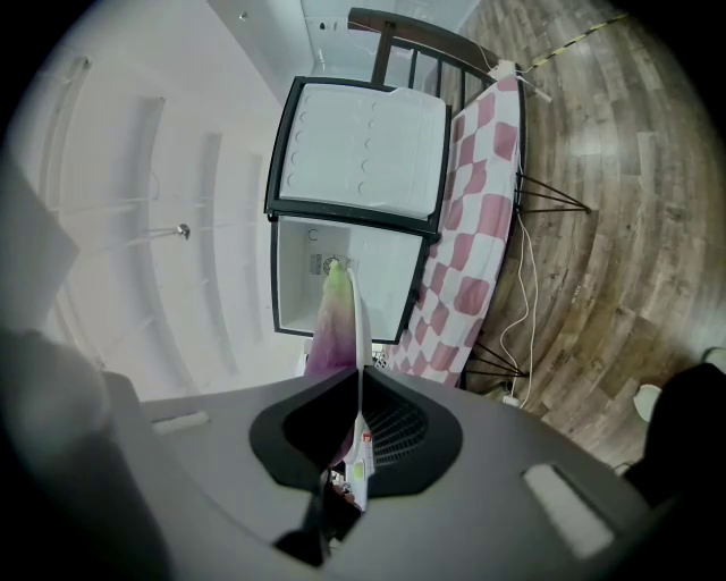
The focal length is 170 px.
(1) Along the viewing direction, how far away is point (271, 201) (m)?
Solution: The depth is 0.380 metres.
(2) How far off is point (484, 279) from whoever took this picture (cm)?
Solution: It's 33.2 centimetres away.
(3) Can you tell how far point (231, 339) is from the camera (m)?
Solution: Its depth is about 3.320 metres.
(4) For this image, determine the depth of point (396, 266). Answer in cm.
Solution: It's 68.0 centimetres away.
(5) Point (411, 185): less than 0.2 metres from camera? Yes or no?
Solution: no
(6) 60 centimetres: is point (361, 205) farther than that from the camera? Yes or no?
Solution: no
